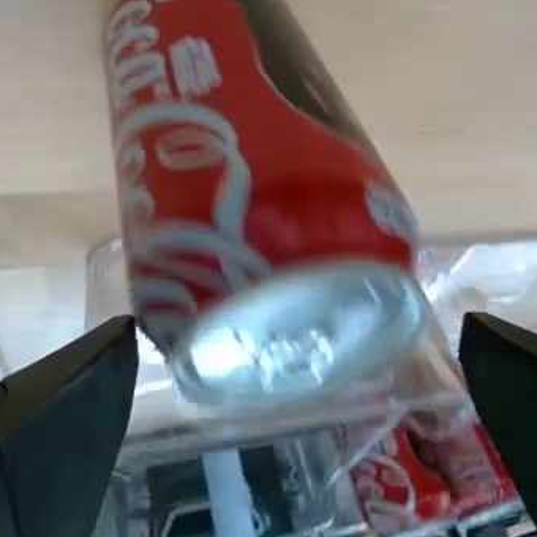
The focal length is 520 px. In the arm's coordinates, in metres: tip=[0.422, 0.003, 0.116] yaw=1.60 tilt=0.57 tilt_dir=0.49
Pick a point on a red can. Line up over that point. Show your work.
Red can: at (248, 195)
Where the gripper would land: (290, 346)
Gap right in the picture ≈ -0.004 m
Gap up in the picture ≈ 0.028 m
Picture right, in the arm's axes = (cos(yaw), sin(yaw)) = (cos(1.60), sin(1.60)) = (-0.029, 1.000)
Picture up, in the arm's axes = (-sin(yaw), cos(yaw)) = (-1.000, -0.029)
Move = gap right × picture right + gap up × picture up = -0.004 × (-0.029, 1.000) + 0.028 × (-1.000, -0.029) = (-0.028, -0.005) m
Goal = tip + move = (0.422, 0.003) + (-0.028, -0.005) = (0.394, -0.002) m
Length of the move = √((-0.028)² + (-0.005)²) = 0.028 m
Lined up already (within 0.02 m)? 0.028 ≥ 0.02, so no
